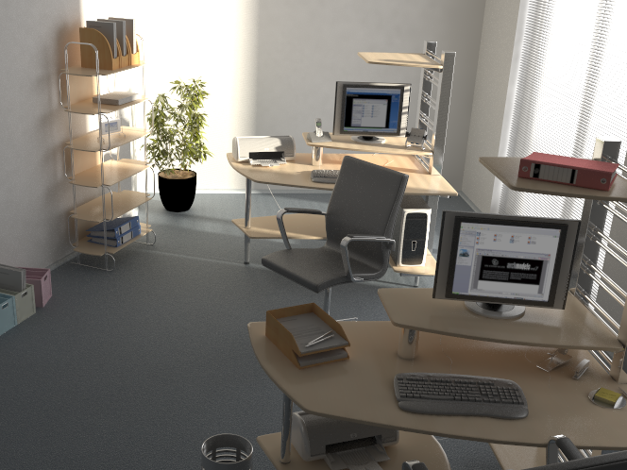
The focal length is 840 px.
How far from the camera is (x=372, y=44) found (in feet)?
24.3

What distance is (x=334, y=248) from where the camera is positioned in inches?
200

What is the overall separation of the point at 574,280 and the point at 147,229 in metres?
3.53

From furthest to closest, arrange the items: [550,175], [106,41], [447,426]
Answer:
[106,41]
[550,175]
[447,426]

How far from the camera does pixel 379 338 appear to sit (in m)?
3.52

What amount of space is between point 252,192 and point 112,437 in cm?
399

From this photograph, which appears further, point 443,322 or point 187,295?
point 187,295

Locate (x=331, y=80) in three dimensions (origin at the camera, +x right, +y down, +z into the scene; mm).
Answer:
(157, -1354, 7454)

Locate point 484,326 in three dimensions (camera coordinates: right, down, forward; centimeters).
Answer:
(67, 36, 333)

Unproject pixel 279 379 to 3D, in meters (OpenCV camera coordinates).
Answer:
(-0.13, 0.55, 3.16)

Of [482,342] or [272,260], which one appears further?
[272,260]

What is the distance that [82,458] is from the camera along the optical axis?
380 cm

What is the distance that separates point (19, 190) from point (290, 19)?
2960 millimetres

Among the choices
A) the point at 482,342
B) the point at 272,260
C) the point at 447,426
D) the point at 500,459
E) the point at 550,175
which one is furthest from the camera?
the point at 272,260

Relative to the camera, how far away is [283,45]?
23.9ft

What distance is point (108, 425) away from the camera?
406 centimetres

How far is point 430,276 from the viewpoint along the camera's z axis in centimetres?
606

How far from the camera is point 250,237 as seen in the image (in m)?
5.85

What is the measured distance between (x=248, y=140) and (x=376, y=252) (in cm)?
160

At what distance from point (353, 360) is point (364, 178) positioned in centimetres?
177

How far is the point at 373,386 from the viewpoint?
3.15m

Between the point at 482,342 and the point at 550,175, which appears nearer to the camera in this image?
the point at 550,175

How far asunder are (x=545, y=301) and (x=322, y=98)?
4.44 m
